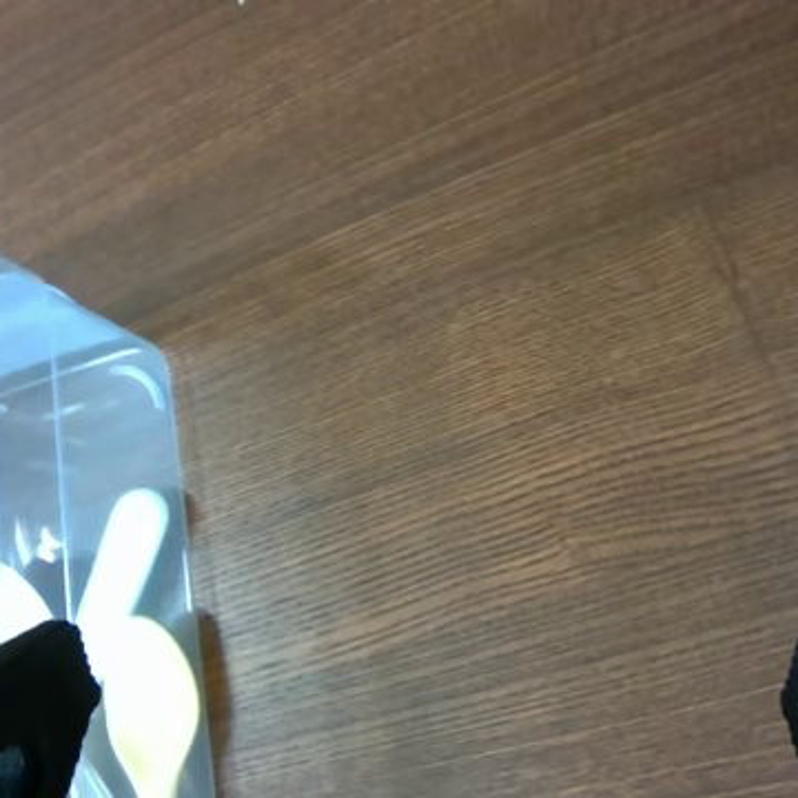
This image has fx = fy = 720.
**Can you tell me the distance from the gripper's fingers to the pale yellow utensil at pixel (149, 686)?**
18.7 cm.

